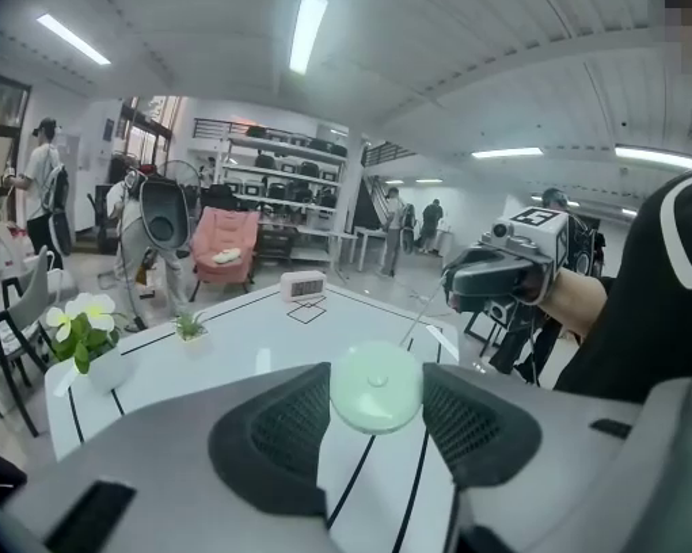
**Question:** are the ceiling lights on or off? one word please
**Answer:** on

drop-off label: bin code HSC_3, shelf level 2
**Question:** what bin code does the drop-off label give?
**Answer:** HSC_3

**Question:** Tell me the distance between the camera and the surface at column 409, row 168. (in cm)
**Answer:** 526

**Question:** Given the surface at column 299, row 136 and the tape measure at column 373, row 386, return the one closer to the camera.
**Answer:** tape measure at column 373, row 386

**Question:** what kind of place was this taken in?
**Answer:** it's a big indoor workspace with shelves of equipment and several people around.

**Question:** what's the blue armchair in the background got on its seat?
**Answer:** the armchair is actually pink, and there's something pale lying on its seat.

